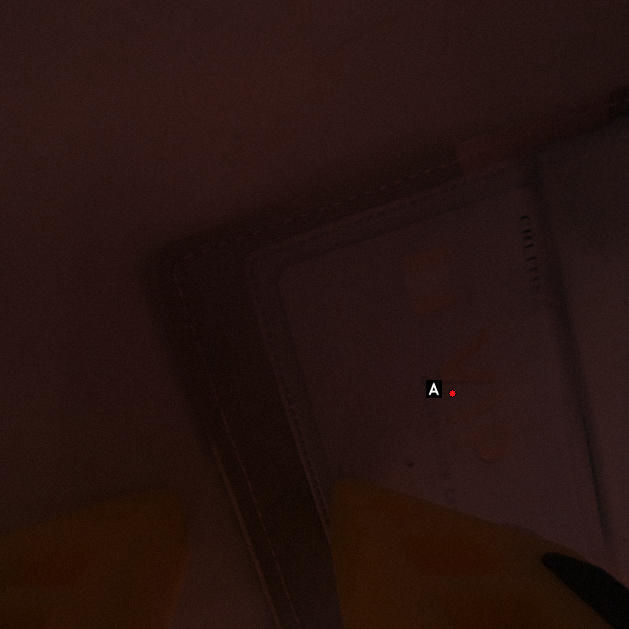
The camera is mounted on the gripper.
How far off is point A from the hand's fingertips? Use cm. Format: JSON {"result_cm": 4.5}
